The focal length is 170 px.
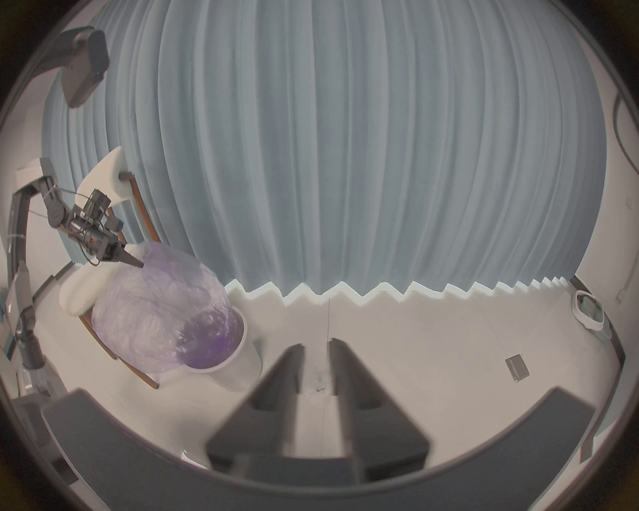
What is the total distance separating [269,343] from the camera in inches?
24.94

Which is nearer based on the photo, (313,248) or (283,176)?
(283,176)

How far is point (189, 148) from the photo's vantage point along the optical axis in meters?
0.513

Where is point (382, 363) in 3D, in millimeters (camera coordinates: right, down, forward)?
(226, 374, 530)

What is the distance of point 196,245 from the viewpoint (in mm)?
691

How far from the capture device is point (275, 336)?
66.3cm

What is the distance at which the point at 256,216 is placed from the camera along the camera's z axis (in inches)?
27.36

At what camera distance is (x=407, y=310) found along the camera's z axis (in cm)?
70.2

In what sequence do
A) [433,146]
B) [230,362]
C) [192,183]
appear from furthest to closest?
[192,183] > [433,146] > [230,362]

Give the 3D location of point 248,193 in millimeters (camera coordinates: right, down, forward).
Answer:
(-280, -255, 632)

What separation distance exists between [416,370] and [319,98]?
0.931 meters

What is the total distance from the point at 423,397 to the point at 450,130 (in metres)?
0.841

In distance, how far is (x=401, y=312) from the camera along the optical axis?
700 mm

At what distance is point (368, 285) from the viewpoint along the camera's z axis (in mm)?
772

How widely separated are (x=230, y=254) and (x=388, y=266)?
713mm

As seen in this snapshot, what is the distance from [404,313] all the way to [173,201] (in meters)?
1.148

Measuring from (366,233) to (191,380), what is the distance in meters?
0.876

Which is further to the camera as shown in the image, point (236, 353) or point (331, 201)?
point (331, 201)

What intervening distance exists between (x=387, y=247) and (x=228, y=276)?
0.821 m

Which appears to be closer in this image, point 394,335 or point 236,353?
point 236,353

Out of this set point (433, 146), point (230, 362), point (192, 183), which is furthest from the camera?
point (192, 183)

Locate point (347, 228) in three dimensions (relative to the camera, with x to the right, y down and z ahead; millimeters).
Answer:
(112, -114, 667)

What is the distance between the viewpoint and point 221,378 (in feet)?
1.246
